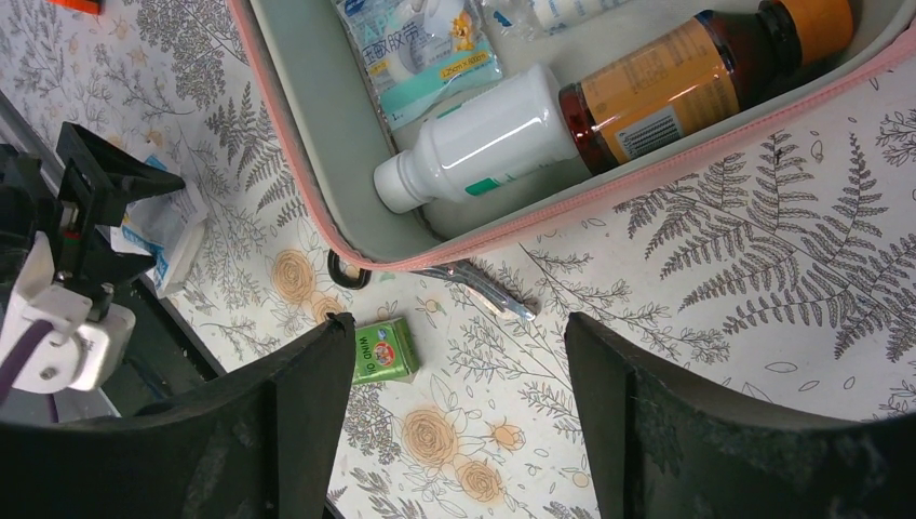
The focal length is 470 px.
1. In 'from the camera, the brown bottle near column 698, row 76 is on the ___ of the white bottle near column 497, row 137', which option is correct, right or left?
right
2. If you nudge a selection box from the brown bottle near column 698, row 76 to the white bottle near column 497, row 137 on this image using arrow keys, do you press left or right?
left
